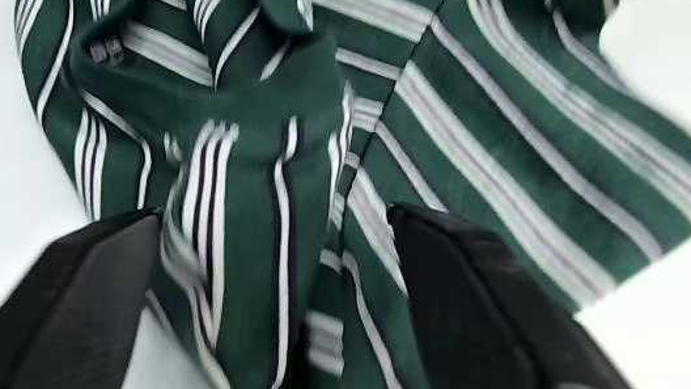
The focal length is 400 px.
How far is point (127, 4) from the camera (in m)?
0.162
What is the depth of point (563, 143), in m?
0.144
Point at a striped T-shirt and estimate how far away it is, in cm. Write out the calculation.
Position in the image: (287, 32)
Edge pixels: (47, 136), (689, 136)
Apparent span = 689 − 47 = 642 px
Physical span ≈ 23.9 cm
Distance = focal length × physical span ÷ apparent span = 400 × 23.9 ÷ 642 = 14.9 cm
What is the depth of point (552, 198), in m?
0.138
